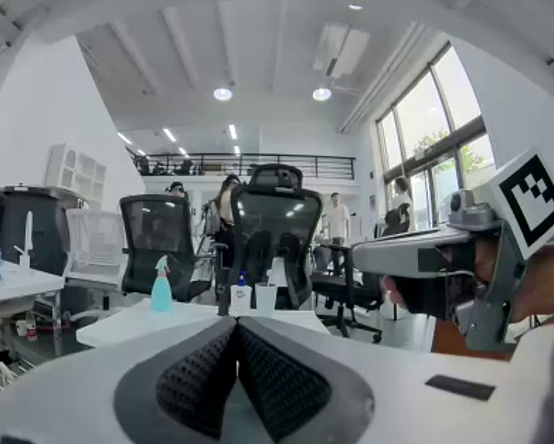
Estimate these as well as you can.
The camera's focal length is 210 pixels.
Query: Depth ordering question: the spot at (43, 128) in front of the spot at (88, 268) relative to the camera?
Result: no
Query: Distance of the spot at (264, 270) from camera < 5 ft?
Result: yes
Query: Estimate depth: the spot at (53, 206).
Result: Seen from the camera, the spot at (53, 206) lies at a depth of 3.2 ft.
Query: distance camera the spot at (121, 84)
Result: From where the picture was taken, the spot at (121, 84) is about 14.4 ft away.
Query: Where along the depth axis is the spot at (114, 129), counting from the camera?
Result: Along the camera's viewing axis, the spot at (114, 129) is 10.0 ft out.
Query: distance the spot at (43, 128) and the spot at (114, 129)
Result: The actual distance between the spot at (43, 128) and the spot at (114, 129) is close to 5.5 ft.
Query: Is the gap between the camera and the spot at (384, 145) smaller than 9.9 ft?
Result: no
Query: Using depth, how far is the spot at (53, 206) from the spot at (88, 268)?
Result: From the spot at (53, 206) to the spot at (88, 268) it is 1.7 ft.
